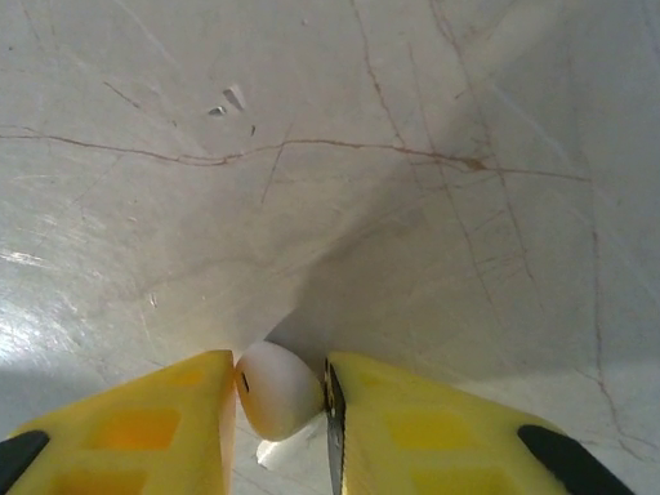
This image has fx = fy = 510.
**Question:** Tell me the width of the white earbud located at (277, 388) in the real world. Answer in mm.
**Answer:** 14 millimeters or so.

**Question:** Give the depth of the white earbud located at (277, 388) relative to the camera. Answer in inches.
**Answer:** Depth: 3.3 inches.

